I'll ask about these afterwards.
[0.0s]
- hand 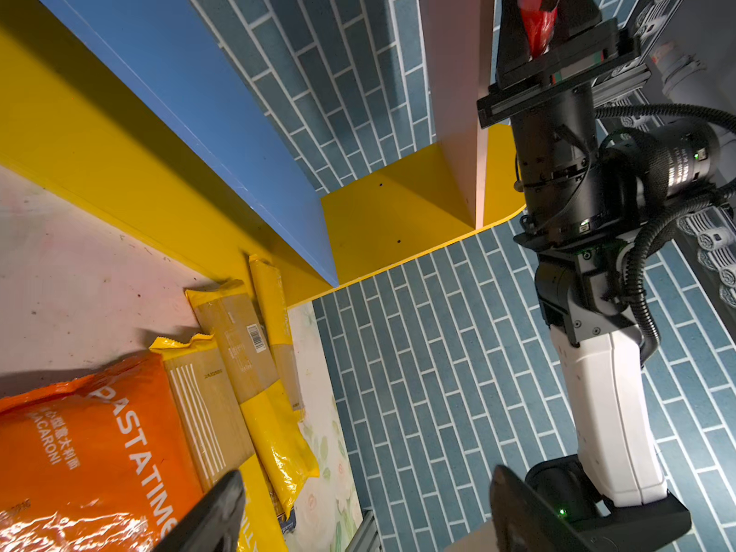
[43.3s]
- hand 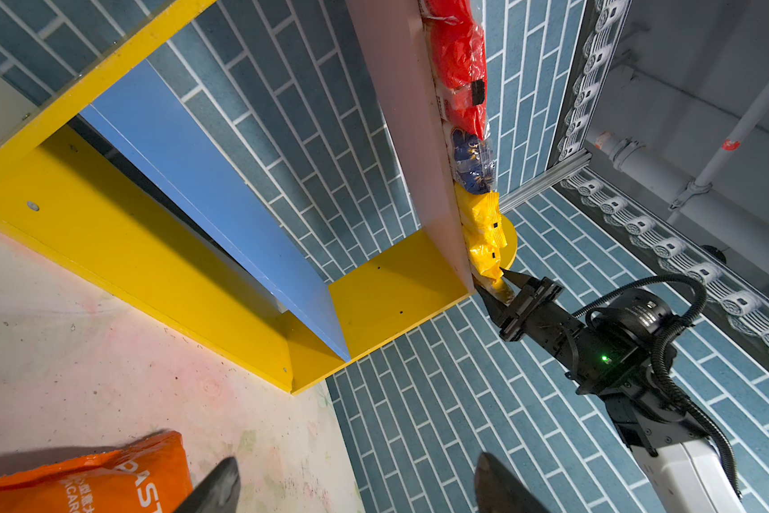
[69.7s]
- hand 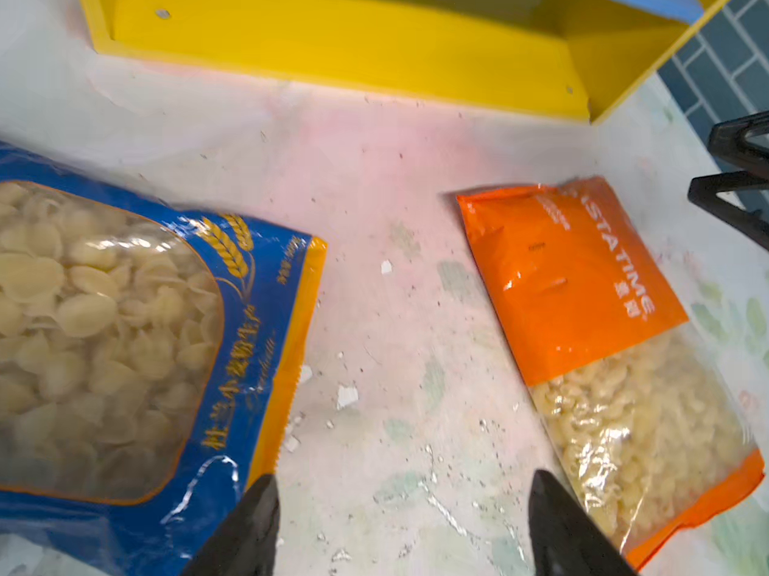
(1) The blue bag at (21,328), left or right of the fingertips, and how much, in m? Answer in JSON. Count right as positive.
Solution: {"right_m": -0.169}
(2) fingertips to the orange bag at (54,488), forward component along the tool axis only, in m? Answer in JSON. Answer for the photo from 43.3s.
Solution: {"answer_m": 0.062}
